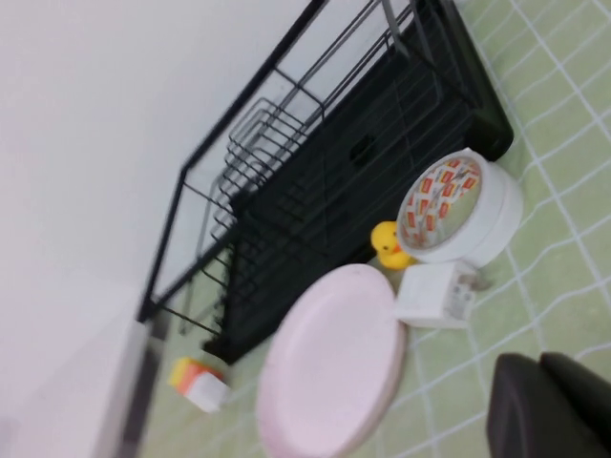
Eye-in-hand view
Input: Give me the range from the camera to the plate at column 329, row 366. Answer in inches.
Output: 19.8 in
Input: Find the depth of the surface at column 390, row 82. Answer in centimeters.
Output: 42.6 cm
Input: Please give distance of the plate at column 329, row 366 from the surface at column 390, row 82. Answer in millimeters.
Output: 242 mm
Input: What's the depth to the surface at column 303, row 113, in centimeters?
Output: 77.5 cm
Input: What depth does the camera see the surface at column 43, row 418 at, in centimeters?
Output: 113.1 cm
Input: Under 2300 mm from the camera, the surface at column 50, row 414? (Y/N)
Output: Y
